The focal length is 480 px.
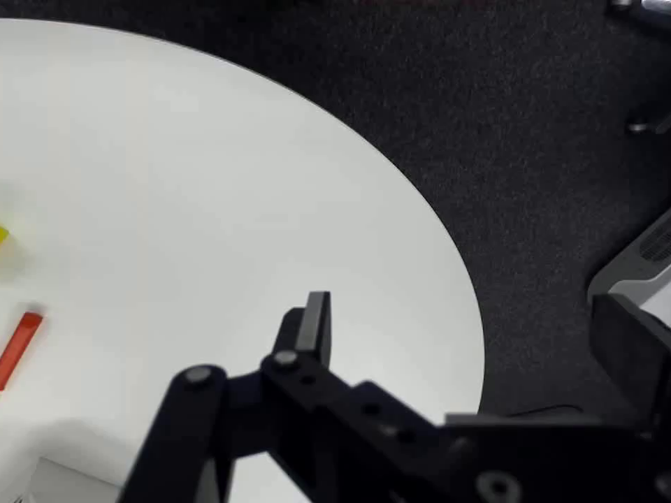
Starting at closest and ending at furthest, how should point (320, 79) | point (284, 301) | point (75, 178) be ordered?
point (75, 178)
point (284, 301)
point (320, 79)

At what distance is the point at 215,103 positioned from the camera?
55.6 centimetres

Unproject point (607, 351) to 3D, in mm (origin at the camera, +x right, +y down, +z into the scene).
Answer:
(87, 32, 148)

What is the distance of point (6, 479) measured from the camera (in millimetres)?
742

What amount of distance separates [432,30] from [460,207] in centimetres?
52.9

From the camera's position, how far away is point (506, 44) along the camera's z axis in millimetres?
1314

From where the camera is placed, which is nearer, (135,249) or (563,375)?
(135,249)

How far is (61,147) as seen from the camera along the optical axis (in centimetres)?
55.2

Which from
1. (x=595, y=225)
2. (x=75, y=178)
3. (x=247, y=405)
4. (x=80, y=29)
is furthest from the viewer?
(x=595, y=225)

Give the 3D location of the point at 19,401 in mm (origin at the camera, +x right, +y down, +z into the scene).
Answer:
(-434, 207, 688)

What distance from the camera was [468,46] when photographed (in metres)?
1.302

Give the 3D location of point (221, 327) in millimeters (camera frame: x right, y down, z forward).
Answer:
(-159, 107, 688)

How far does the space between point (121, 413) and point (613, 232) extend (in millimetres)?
1615

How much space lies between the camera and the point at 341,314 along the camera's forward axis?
2.332 ft

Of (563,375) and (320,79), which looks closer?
(320,79)

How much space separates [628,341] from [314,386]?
0.309ft

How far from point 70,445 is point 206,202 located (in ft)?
1.438

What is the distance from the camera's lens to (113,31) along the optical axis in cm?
51.1

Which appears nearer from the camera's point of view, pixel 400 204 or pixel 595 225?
pixel 400 204

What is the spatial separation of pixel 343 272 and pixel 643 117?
1.330 meters

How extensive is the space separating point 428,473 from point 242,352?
0.667 metres

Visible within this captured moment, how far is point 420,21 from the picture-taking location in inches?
49.54

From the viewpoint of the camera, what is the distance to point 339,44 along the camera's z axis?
1257 millimetres
